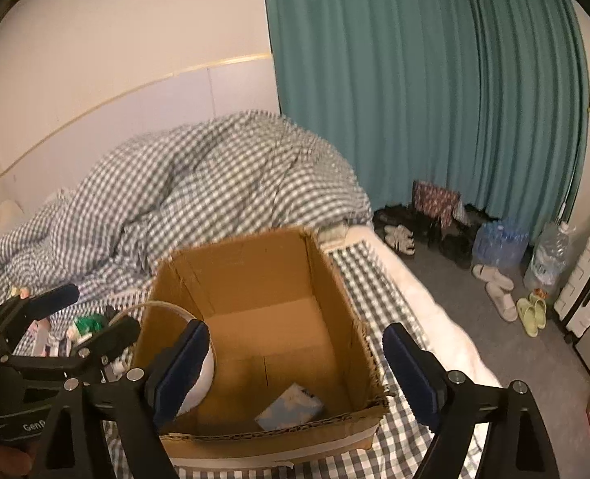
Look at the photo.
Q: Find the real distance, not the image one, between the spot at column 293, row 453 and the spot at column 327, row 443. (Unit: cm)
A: I get 3.1 cm.
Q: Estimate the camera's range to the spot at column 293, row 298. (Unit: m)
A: I'd say 0.428 m.
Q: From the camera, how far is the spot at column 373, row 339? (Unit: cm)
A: Close to 33.7 cm.
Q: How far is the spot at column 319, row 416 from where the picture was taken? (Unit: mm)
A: I'd say 256 mm.
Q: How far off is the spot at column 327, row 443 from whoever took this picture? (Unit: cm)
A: Depth: 14.8 cm.
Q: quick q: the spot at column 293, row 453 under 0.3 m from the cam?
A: Yes.
